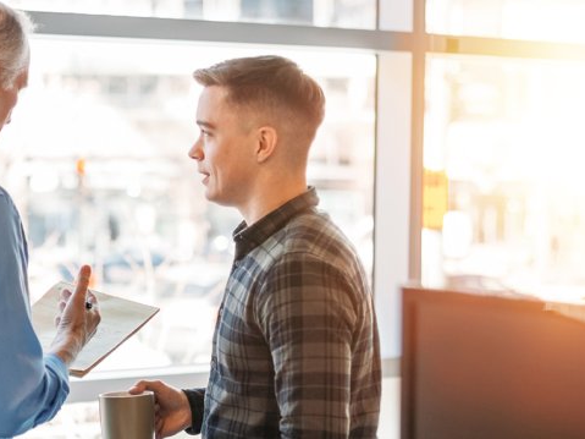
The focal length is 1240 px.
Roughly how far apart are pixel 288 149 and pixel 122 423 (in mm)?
440

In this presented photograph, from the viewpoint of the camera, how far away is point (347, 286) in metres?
1.57

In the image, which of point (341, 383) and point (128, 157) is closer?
point (341, 383)

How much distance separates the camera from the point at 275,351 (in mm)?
1546

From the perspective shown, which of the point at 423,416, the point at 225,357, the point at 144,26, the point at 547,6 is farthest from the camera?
the point at 547,6

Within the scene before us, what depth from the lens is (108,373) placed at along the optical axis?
3306 millimetres

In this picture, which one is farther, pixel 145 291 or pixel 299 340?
pixel 145 291

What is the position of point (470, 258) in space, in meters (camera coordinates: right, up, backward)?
(0.55, -0.12, -3.89)

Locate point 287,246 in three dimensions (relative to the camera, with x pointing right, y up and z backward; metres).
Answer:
(-0.01, -0.03, -1.59)

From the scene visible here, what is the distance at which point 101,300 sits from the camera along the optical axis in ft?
6.08

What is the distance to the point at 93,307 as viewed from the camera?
1.79 m

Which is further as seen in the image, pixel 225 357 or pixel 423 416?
pixel 225 357

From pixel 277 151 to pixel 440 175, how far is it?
2.13 meters

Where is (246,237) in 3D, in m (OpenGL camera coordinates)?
(-0.06, -0.03, -1.71)

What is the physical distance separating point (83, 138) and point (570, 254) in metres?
1.65

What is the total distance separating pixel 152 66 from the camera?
339 centimetres

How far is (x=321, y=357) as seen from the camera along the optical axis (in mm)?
1502

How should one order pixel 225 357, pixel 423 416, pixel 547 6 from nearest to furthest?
pixel 423 416, pixel 225 357, pixel 547 6

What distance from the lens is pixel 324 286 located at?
1545 millimetres

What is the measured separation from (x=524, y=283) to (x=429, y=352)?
2678mm

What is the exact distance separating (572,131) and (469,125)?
403 mm

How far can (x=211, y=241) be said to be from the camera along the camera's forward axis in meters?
3.51

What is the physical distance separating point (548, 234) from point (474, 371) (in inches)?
109
